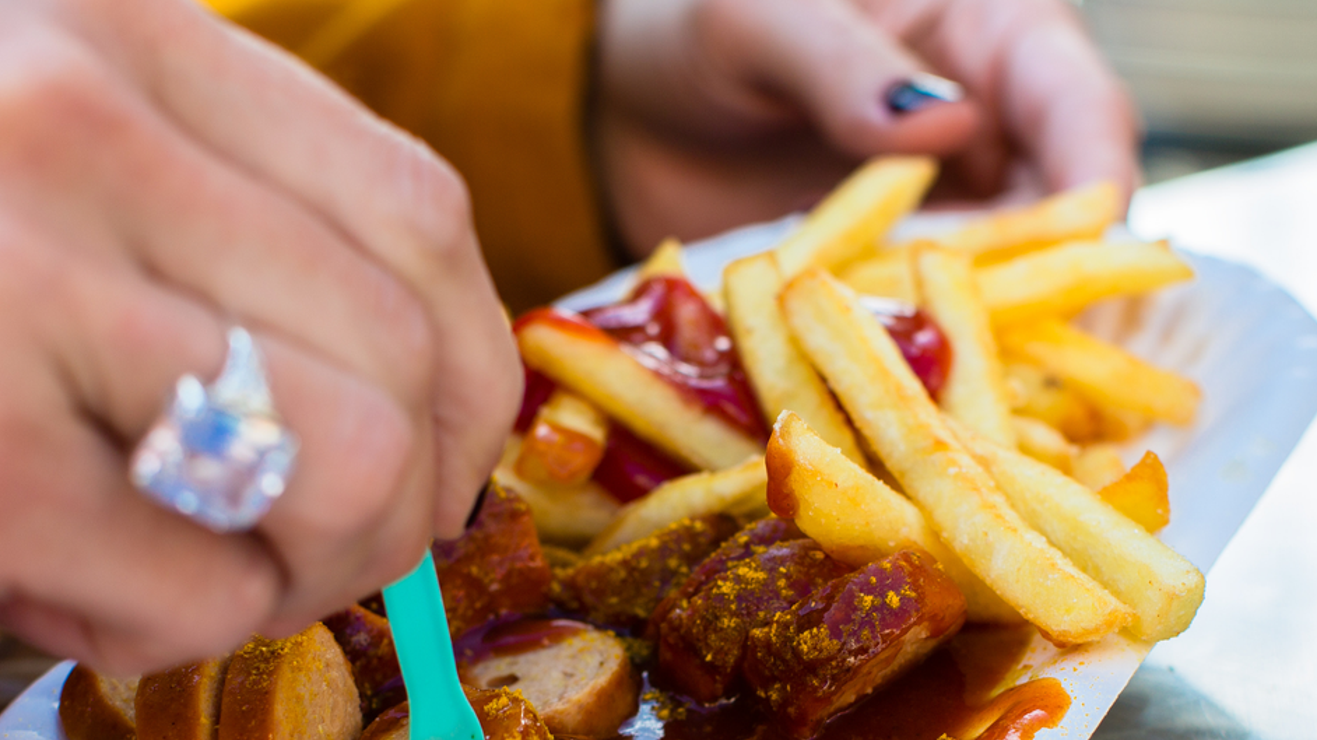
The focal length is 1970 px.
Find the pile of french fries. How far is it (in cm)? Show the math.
Pixel: (881, 420)
Edges: (526, 361), (1186, 420)
Size in the image = sqrt((1186 - 526)^2 + (420 - 361)^2) = 663 px
True size ≈ 11.3 cm
Depth = focal length * true size / size in the image = 1970 * 11.3 / 663 = 33.6 cm
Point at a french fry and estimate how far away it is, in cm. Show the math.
Pixel: (941, 465)
Edges: (792, 283), (1088, 637)
Size in the image = sqrt((1088 - 792)^2 + (637 - 283)^2) = 461 px
True size ≈ 7.0 cm
Depth = focal length * true size / size in the image = 1970 * 7.0 / 461 = 29.9 cm
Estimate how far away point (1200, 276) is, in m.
0.394
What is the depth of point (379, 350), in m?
0.208
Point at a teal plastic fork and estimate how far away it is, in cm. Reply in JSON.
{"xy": [429, 673], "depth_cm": 26.0}
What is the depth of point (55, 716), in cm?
27.9
